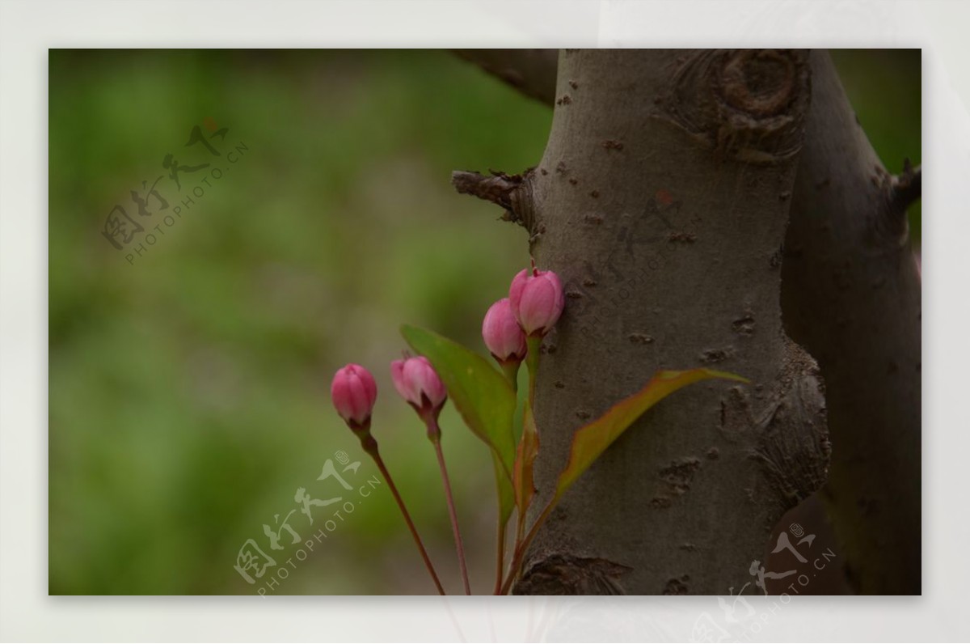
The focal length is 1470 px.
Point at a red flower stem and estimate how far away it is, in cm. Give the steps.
Pixel: (444, 478)
Edge pixels: (428, 414), (470, 592)
Size in the image = sqrt((470 - 428)^2 + (592 - 414)^2) = 183 px
Physical size ≈ 6.4 cm
Distance = focal length * physical size / size in the image = 1470 * 6.4 / 183 = 51.4 cm
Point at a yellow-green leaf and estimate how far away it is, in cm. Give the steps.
Pixel: (625, 417)
Edge pixels: (557, 482), (710, 369)
Size in the image = sqrt((710 - 557)^2 + (482 - 369)^2) = 190 px
Physical size ≈ 6.3 cm
Distance = focal length * physical size / size in the image = 1470 * 6.3 / 190 = 48.7 cm
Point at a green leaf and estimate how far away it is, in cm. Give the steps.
Pixel: (474, 400)
Edge pixels: (416, 327), (513, 507)
Size in the image = sqrt((513 - 416)^2 + (507 - 327)^2) = 204 px
Physical size ≈ 6.9 cm
Distance = focal length * physical size / size in the image = 1470 * 6.9 / 204 = 49.7 cm
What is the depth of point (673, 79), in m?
0.489
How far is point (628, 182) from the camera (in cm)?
49.5
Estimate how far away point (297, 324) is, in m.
0.545
